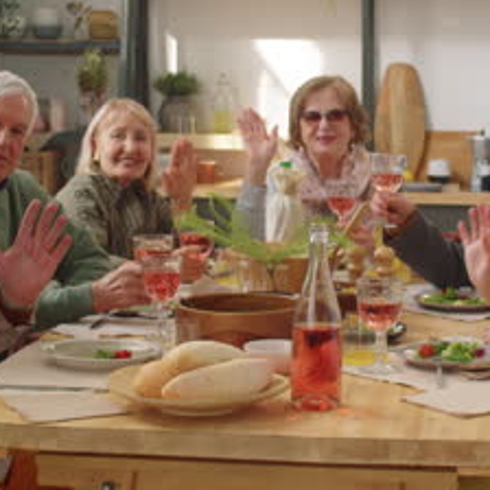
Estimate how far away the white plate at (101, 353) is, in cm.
235.8
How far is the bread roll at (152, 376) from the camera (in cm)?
193.3
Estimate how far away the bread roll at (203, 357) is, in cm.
194.2
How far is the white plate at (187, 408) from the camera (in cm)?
190.1
